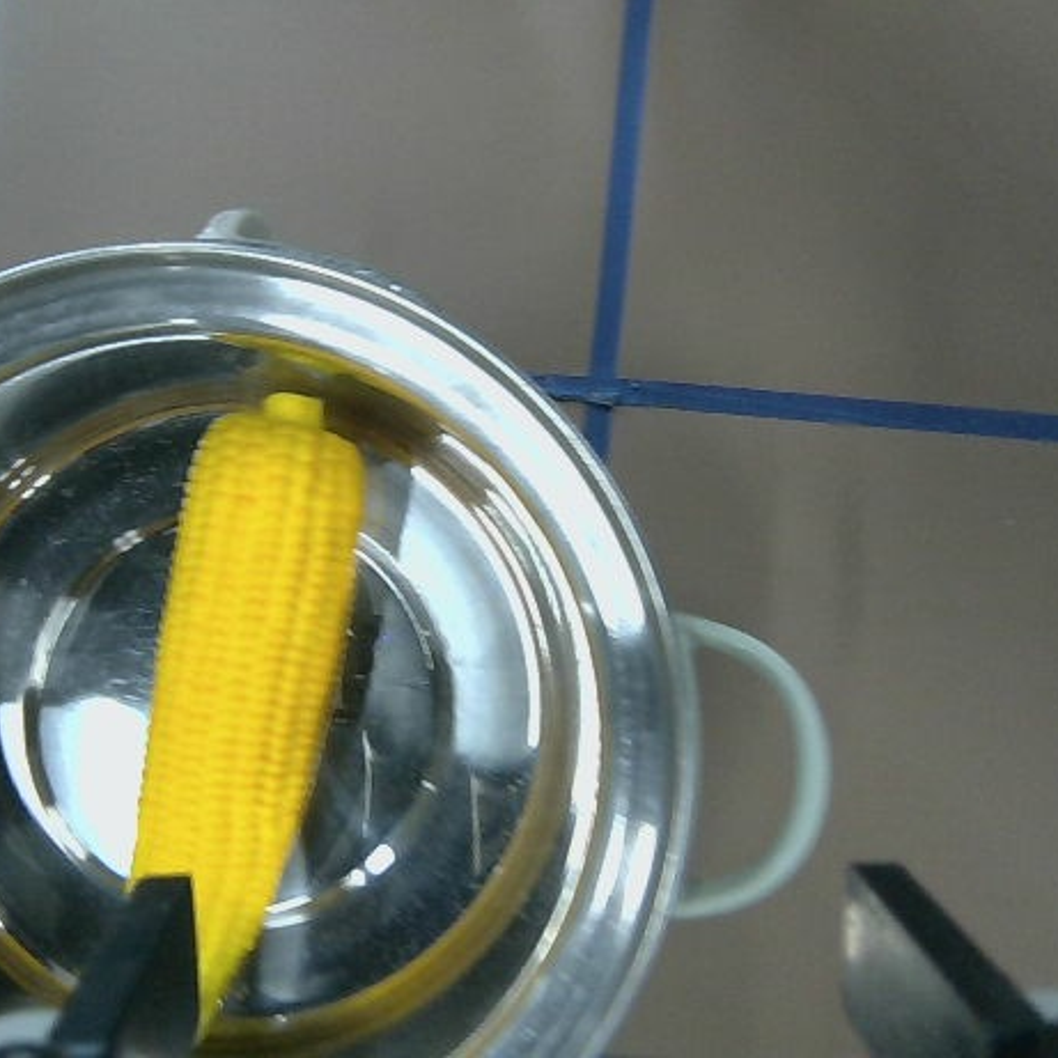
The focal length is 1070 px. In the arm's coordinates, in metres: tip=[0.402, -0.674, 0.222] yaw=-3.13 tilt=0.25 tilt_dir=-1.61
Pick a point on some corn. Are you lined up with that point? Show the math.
Corn: at (258, 604)
Spot straight below the gripper: (472, 776)
Error right in the image ≈ -0.056 m
Error up in the image ≈ 0.051 m
Image right, in the arm's axes = (cos(yaw), sin(yaw)) = (cos(-3.13), sin(-3.13)) = (-1.000, -0.012)
Image up, in the arm's axes = (-sin(yaw), cos(yaw)) = (0.012, -1.000)
Move = error right × image right + error up × image up = -0.056 × (-1.000, -0.012) + 0.051 × (0.012, -1.000) = (0.057, -0.050) m
New position = tip + move = (0.402, -0.674) + (0.057, -0.050) = (0.459, -0.724) m
Distance to move = √(0.057² + (-0.050)²) = 0.076 m
Lined up (within 0.02 m)? 0.076 ≥ 0.02, so no
